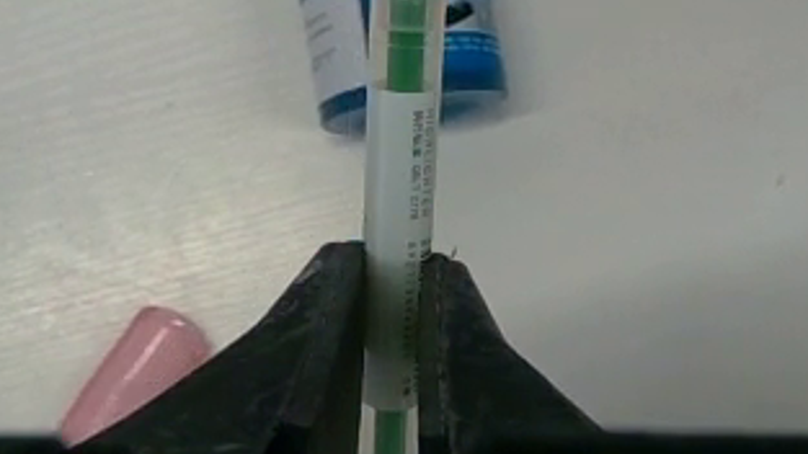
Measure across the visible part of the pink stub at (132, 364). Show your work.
Physical size ≈ 5.2 cm
Endpoints: (64, 411), (192, 323)
Apparent size = √((192 − 64)² + (411 − 323)²) = 155 px
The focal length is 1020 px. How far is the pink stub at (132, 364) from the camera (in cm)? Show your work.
Distance = focal length × physical size ÷ apparent size = 1020 × 5.2 ÷ 155 = 34.2 cm
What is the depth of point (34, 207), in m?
0.358
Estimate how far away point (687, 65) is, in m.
0.384
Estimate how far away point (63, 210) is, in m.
0.359
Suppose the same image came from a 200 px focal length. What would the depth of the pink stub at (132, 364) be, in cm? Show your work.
Distance = focal length × physical size ÷ apparent size = 200 × 5.2 ÷ 155 = 6.7 cm
